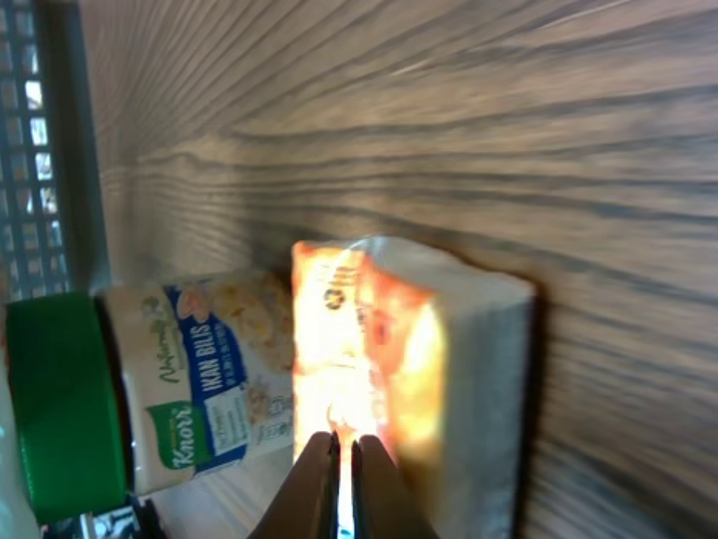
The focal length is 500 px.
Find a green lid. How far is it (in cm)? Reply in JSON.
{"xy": [62, 384], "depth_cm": 12.6}
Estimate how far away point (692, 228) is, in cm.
6.9
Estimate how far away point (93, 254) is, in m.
0.573
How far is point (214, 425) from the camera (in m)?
0.145
